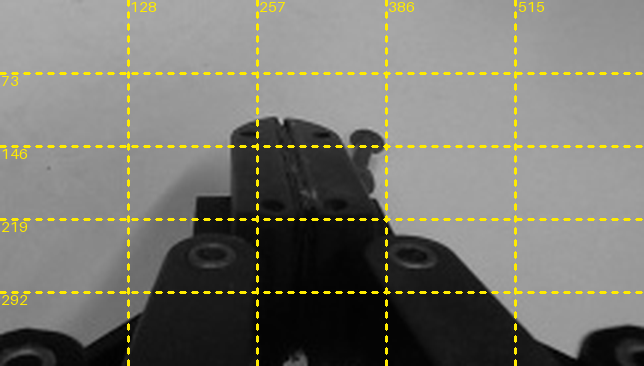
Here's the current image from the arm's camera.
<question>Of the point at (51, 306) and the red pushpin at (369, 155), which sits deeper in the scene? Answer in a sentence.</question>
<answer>For the point at (51, 306) versus the red pushpin at (369, 155), the deeper object is the red pushpin at (369, 155).</answer>
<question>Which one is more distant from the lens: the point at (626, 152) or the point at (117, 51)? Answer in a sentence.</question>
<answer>Ranking the point at (626, 152) and the point at (117, 51) by depth, the farther comes out as the point at (626, 152).</answer>
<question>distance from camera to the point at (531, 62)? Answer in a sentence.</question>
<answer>The distance between the lens and the point at (531, 62) is 6.4 inches.</answer>
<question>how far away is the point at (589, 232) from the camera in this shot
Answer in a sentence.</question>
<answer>From where the picture was taken, the point at (589, 232) is about 5.5 inches away.</answer>
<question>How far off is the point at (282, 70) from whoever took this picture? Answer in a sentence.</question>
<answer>The camera is separated from the point at (282, 70) by 5.2 inches.</answer>
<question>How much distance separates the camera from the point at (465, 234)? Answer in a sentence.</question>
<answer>The camera sees the point at (465, 234) at a depth of 5.0 inches.</answer>
